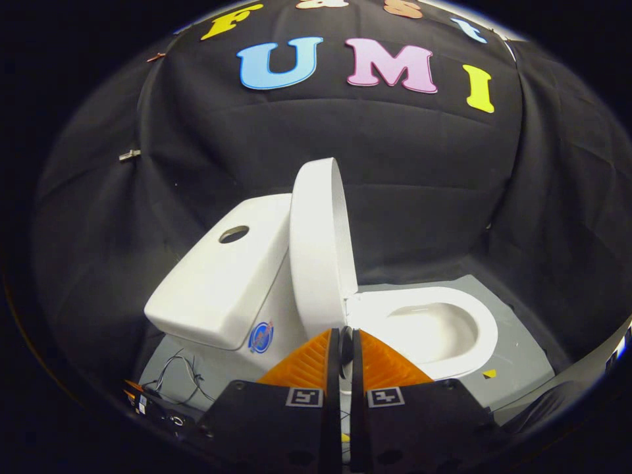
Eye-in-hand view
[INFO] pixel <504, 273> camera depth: 0.92 meters
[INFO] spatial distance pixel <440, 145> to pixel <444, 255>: 0.78 meters
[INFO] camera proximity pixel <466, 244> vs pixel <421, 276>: pixel <466, 244>
